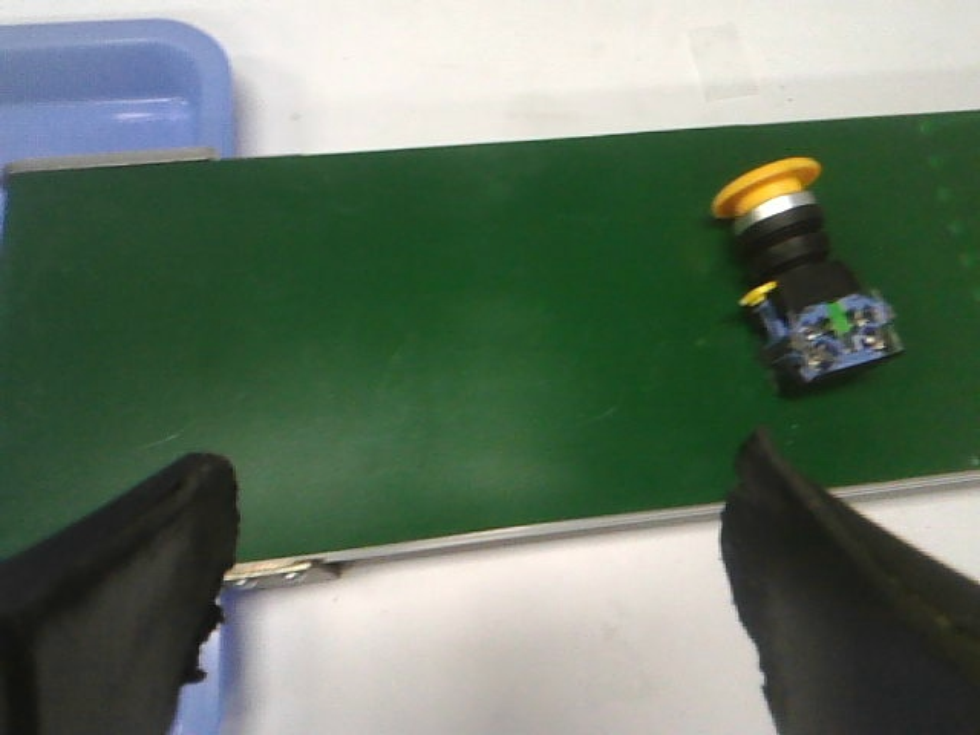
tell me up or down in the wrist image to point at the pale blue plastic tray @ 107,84 Go up to aim at the pale blue plastic tray @ 107,84.
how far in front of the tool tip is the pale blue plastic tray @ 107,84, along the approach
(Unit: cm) That'd be 28.4 centimetres.
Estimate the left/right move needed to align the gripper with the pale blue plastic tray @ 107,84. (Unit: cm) That's 17.7 centimetres to the left.
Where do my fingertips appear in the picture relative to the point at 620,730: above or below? In the picture, the fingertips are above the point at 620,730.
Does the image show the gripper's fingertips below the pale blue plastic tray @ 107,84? Yes.
